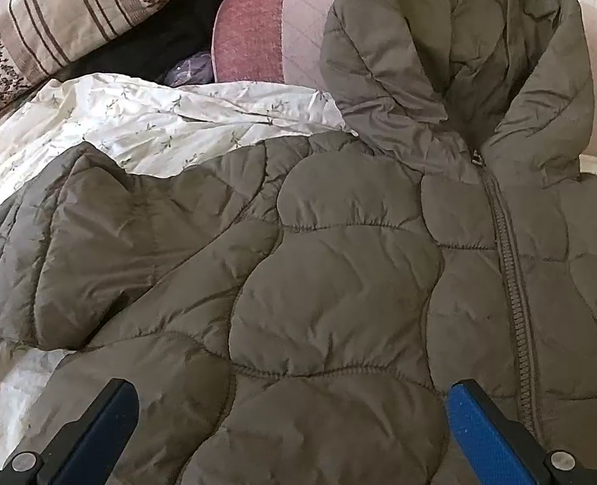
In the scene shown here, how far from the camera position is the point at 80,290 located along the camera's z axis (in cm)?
17.8

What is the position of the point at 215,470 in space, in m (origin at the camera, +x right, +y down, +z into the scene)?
(-0.033, 0.090, 0.122)

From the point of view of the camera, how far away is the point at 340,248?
8.46 inches

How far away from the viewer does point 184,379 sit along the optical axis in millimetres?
152

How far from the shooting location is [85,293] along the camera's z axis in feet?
0.584

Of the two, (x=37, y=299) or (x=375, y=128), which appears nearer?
(x=37, y=299)

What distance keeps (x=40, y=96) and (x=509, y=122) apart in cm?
58.9

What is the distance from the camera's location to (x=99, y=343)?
0.177 metres

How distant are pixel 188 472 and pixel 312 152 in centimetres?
25.7

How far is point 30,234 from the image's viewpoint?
201 mm

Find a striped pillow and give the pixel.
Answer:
[17, 33]

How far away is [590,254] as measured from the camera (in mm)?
205

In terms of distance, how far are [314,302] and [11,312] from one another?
0.585 ft

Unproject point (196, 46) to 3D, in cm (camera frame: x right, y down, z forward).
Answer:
(-14.4, -28.6, 46.0)

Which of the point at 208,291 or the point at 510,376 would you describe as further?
the point at 208,291

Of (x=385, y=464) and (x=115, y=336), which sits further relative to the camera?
(x=115, y=336)

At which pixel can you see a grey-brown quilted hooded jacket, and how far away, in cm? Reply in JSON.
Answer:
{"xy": [356, 265], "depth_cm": 20.5}

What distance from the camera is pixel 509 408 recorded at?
0.138 meters

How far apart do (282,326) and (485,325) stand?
0.356 feet
